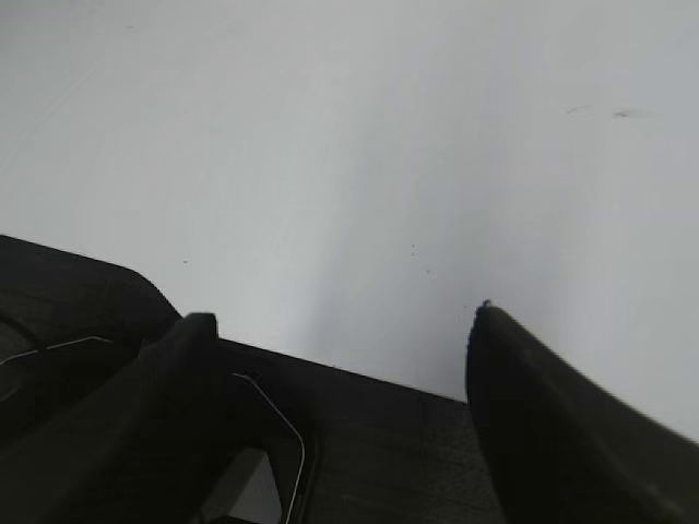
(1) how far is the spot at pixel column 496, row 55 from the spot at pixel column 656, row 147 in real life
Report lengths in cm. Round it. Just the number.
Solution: 10
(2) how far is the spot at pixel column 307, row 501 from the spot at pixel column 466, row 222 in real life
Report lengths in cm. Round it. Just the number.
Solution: 81
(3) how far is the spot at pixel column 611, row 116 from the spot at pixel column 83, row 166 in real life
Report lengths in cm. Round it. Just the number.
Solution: 30
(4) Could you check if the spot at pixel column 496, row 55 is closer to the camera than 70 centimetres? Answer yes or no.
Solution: yes
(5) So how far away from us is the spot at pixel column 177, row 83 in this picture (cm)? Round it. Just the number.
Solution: 31
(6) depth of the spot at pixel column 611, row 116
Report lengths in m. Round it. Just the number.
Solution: 0.30
